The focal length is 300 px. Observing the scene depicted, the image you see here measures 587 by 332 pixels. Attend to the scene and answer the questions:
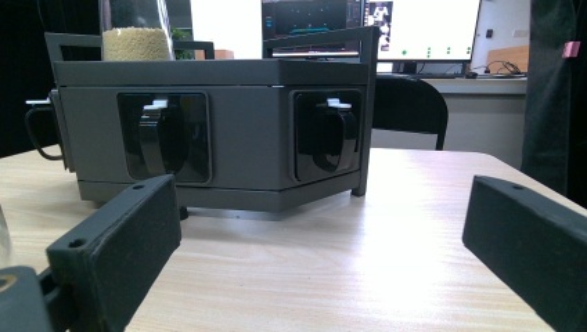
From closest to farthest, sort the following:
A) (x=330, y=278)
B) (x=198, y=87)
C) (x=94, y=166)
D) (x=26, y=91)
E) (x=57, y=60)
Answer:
(x=330, y=278) < (x=198, y=87) < (x=94, y=166) < (x=57, y=60) < (x=26, y=91)

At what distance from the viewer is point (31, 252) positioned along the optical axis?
0.882 feet

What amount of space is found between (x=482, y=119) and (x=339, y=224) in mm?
1566

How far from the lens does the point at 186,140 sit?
0.974ft

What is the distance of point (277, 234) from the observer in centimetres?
29.9

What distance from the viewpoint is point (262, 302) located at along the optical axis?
8.06 inches

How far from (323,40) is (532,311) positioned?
33.0cm

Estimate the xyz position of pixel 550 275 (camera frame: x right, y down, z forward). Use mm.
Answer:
(59, 25, 69)

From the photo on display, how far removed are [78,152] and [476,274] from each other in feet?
1.334

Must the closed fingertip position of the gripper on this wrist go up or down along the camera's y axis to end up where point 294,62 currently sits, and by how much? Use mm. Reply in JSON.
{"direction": "up", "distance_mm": 100}

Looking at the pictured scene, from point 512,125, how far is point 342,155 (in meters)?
1.621

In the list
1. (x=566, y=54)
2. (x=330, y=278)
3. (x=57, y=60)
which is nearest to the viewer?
(x=330, y=278)

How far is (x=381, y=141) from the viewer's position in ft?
3.908

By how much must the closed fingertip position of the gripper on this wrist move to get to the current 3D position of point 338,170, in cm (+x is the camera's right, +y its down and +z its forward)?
(4.2, -0.1, 22.8)

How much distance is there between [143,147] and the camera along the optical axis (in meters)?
0.281

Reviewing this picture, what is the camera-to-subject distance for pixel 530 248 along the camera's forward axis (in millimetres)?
73

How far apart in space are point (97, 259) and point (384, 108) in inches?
39.91

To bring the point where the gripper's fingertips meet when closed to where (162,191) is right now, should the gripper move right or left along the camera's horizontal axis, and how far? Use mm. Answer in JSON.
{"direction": "left", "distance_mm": 46}

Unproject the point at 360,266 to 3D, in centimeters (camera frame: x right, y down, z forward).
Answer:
(5.5, 8.2, 24.5)

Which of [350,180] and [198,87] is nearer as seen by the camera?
[198,87]

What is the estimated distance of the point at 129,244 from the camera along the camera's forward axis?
69 millimetres

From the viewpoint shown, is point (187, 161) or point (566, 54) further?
point (566, 54)

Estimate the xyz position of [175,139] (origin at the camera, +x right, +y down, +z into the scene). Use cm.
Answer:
(-11.3, -2.6, 29.0)

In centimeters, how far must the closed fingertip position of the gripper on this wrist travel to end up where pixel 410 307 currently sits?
14.1

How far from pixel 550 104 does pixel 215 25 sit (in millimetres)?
3556

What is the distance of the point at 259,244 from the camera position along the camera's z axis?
0.917 feet
